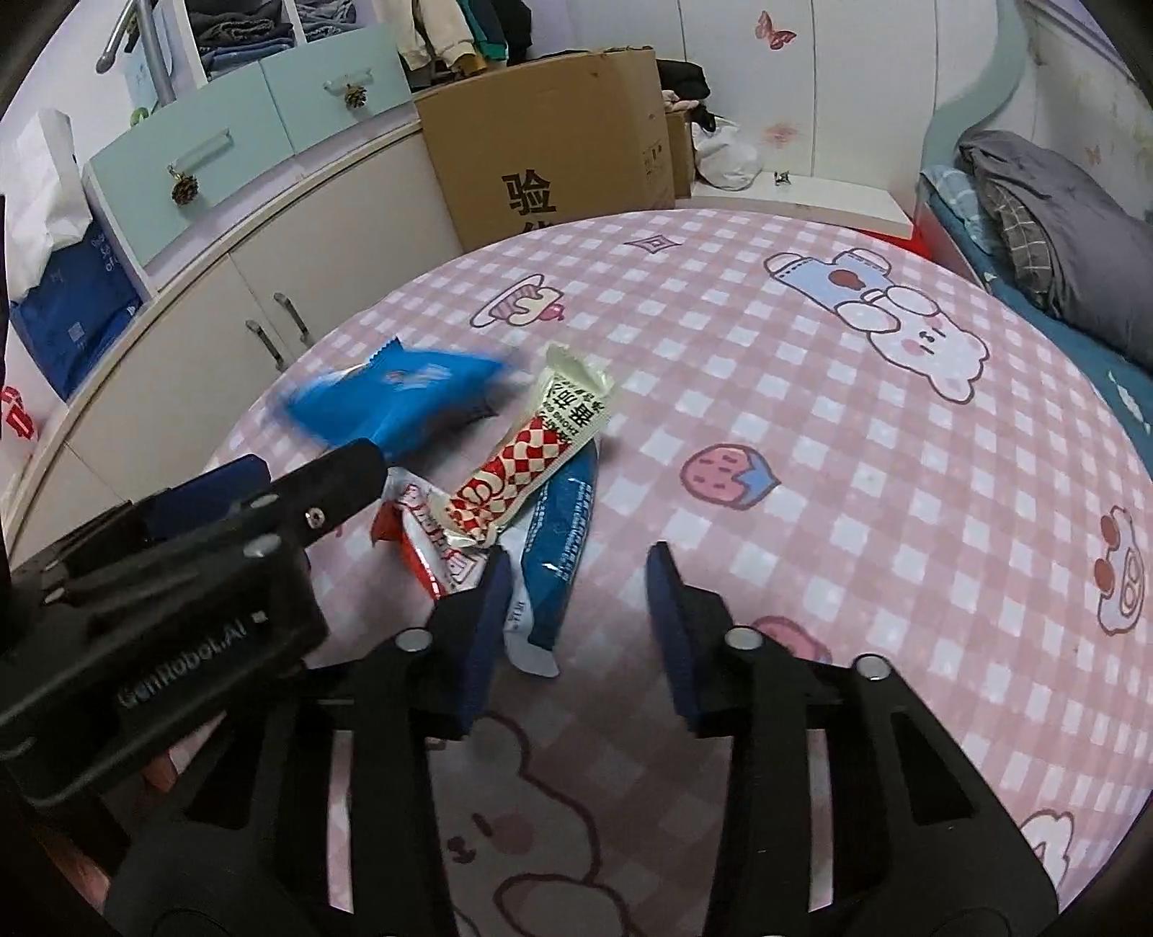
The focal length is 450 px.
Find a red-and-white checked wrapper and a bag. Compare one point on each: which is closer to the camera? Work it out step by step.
Red-and-white checked wrapper: at (566, 414), depth: about 13.2 cm
Bag: at (726, 161), depth: about 101.1 cm
Comparison: 13.2 < 101.1
Closer: red-and-white checked wrapper
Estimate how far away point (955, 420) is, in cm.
13.6
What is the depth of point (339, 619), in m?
0.13
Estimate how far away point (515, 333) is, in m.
0.22
